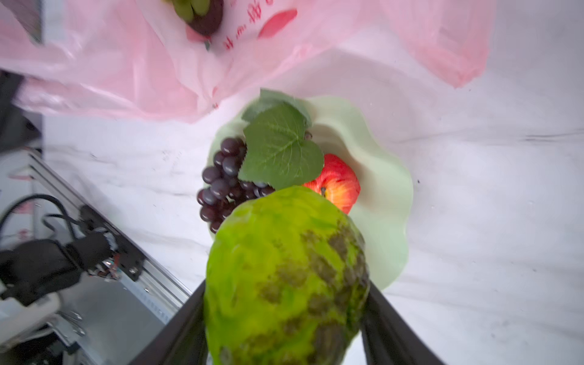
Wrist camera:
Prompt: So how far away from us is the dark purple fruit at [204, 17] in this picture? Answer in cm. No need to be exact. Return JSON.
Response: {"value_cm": 24}

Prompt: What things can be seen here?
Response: Yellow-green fruit, dark grapes, green leaf, red fruit, pale green plate, pink plastic bag, black gripper, black equipment with a cable

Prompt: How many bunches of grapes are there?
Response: One

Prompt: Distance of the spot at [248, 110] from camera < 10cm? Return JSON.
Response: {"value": false}

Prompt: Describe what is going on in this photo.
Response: A gripper holds a yellow-green fruit with brown patches above a pale green, wavy-edged plate. Dark grapes with a green leaf and a red fruit are on the plate, which sits on a white marbled surface. A pink plastic bag lies at the top, and some black equipment is at the left.

